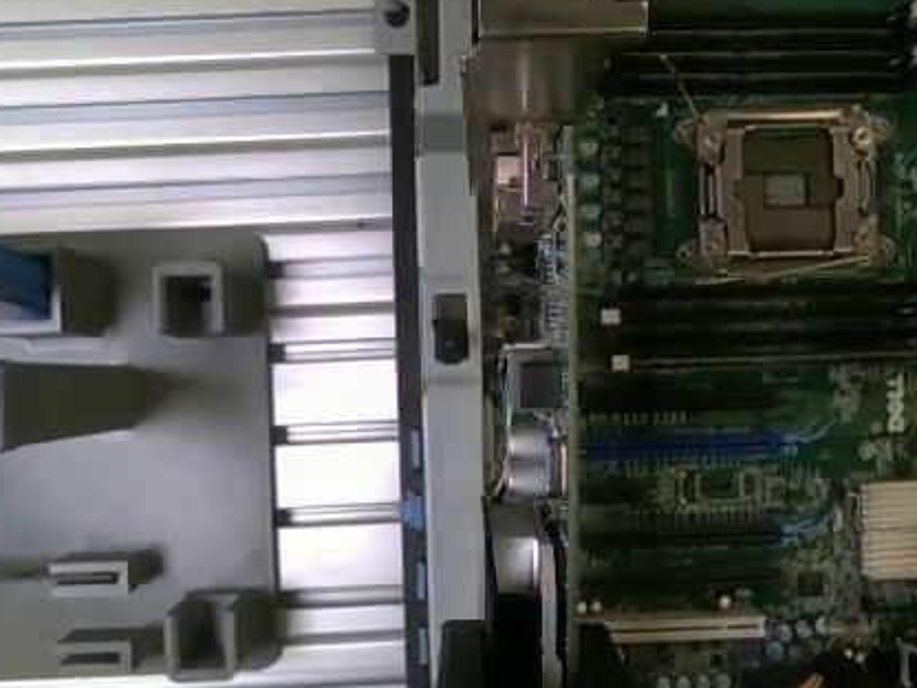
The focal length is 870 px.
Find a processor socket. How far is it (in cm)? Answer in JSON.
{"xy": [788, 173], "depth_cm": 39.7}
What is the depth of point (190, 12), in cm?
41.3
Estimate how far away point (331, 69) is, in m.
0.414
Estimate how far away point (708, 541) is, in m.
0.395
